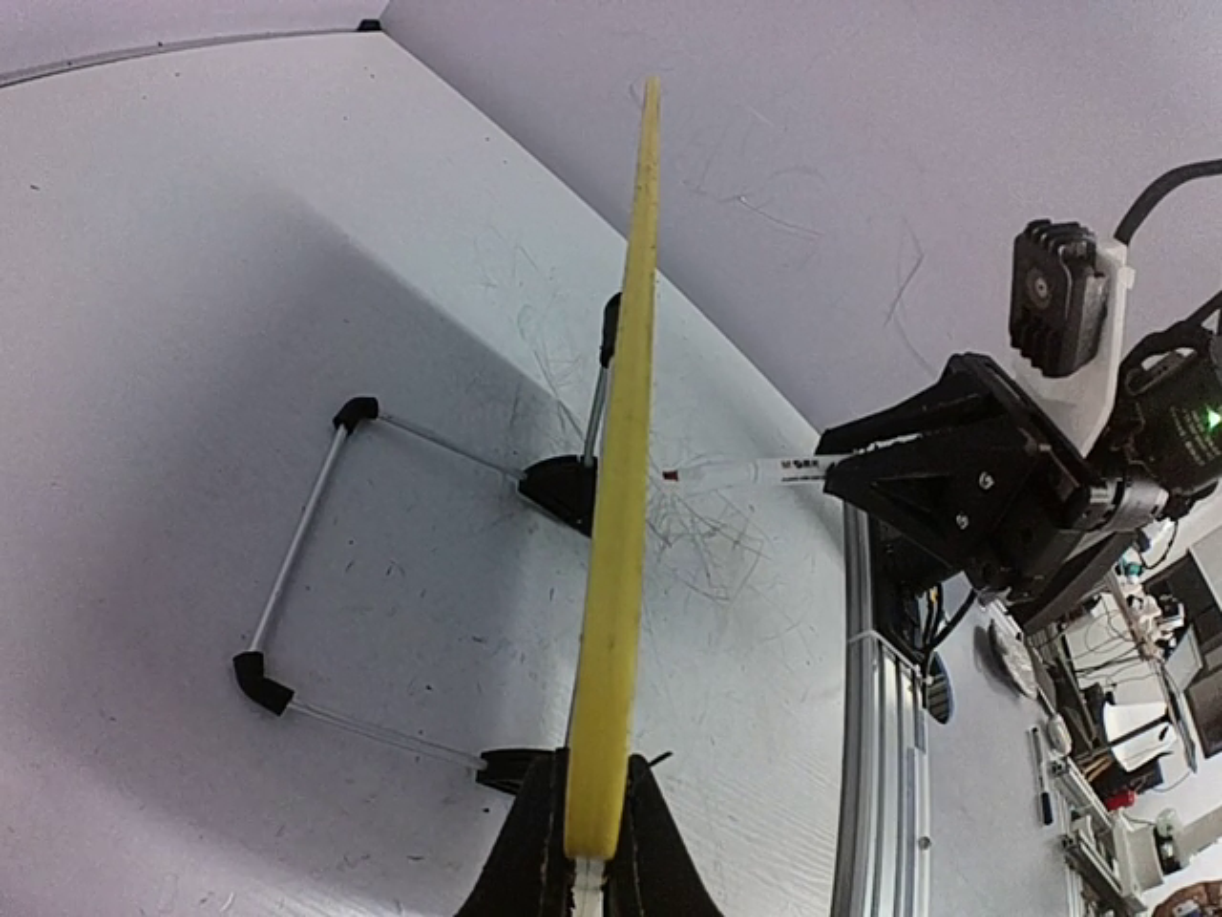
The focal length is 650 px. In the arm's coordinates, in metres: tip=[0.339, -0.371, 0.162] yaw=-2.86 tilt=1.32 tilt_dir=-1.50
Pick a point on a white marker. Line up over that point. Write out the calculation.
White marker: at (808, 469)
Going straight down, the gripper lands at: (317, 856)
Error right in the image ≈ 0.101 m
Error up in the image ≈ 0.128 m
Image right, in the arm's axes = (cos(yaw), sin(yaw)) = (cos(-2.86), sin(-2.86)) = (-0.961, -0.278)
Image up, in the arm's axes = (-sin(yaw), cos(yaw)) = (0.278, -0.961)
Move = error right × image right + error up × image up = 0.101 × (-0.961, -0.278) + 0.128 × (0.278, -0.961) = (-0.061, -0.151) m
Target = tip + move = (0.339, -0.371) + (-0.061, -0.151) = (0.278, -0.522) m
Length of the move = √((-0.061)² + (-0.151)²) = 0.163 m
Lined up to begin with (within 0.02 m)? 0.163 ≥ 0.02, so no
